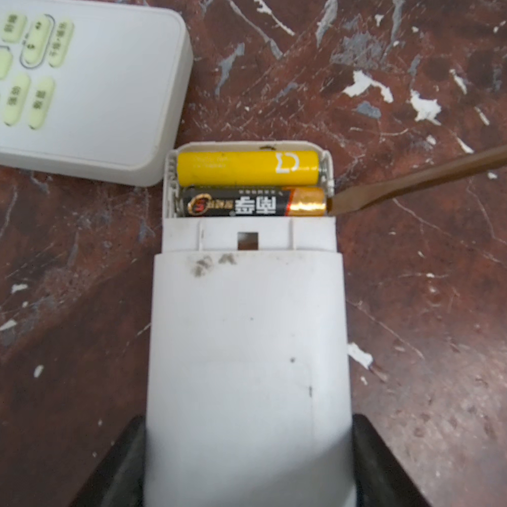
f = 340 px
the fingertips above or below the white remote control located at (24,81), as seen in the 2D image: below
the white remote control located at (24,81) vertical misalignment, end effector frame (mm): up by 82
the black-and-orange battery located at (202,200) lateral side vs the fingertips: left
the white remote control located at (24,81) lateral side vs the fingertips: left
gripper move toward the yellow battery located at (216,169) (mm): left by 10, up by 61, forward by 37
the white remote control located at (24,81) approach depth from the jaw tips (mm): 56
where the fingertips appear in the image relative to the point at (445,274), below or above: below
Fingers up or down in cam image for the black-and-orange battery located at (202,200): up
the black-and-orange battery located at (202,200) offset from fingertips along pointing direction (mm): 32
